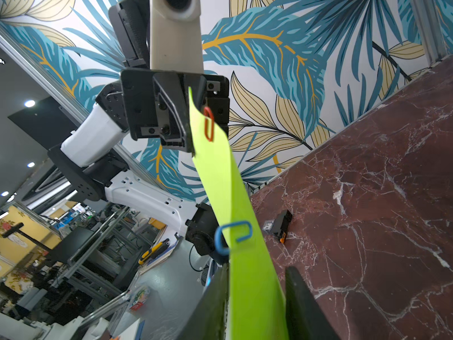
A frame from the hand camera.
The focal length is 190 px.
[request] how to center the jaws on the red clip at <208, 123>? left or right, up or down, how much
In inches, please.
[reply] 1.0 inches to the left, 2.4 inches up
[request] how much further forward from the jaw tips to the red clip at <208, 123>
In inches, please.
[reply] About 1.6 inches
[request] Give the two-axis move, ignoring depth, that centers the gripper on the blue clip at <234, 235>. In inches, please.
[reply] 0.4 inches to the left, 1.2 inches up
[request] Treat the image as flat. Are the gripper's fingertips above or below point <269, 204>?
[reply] Below
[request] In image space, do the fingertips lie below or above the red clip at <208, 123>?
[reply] Below
